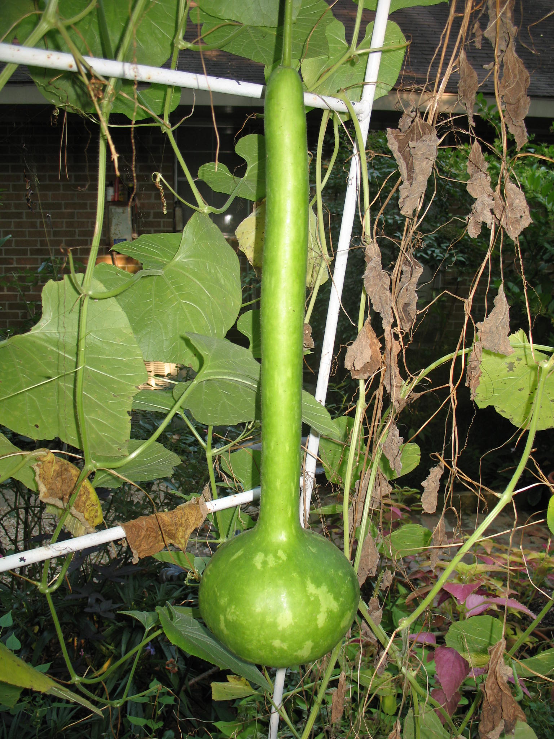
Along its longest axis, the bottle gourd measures 494 millimetres.
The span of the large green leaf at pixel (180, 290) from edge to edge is 156 millimetres.
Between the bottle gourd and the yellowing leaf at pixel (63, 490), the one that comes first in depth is the bottle gourd.
